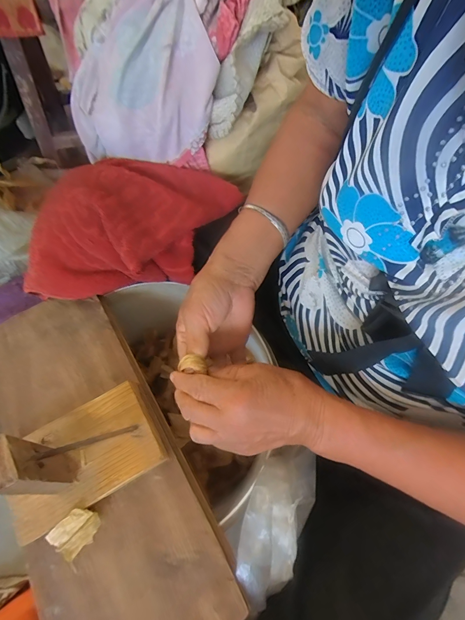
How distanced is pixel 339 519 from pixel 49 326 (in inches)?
14.75

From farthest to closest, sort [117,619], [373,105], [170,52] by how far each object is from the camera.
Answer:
[170,52], [117,619], [373,105]

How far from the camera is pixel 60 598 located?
0.275 meters

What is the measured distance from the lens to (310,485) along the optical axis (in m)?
0.317

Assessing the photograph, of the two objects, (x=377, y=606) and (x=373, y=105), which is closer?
(x=373, y=105)

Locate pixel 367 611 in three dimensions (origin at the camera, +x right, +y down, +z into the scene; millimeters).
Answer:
(101, 225, 238)

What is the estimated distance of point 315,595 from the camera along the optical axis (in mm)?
251

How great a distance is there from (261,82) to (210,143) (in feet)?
0.301

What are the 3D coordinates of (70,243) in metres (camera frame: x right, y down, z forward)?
(-0.191, -0.079, 0.376)

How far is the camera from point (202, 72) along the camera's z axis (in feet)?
1.183

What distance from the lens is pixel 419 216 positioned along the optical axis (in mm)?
204

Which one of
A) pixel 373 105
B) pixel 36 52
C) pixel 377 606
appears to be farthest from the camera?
pixel 36 52

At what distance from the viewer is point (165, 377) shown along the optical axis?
48.1 centimetres

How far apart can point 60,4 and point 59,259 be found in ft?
1.657

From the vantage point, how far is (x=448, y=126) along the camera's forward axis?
0.171 m

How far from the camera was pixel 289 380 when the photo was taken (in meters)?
0.275

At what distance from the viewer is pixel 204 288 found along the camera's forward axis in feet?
1.001

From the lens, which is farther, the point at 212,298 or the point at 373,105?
the point at 212,298

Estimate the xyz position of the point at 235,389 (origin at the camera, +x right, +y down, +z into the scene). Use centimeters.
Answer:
(0.3, 6.8, 27.2)

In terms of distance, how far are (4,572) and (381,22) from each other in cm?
86.0

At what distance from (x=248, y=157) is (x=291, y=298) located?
212 mm

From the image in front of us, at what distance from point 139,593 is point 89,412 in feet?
0.534

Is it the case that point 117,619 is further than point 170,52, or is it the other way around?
point 170,52
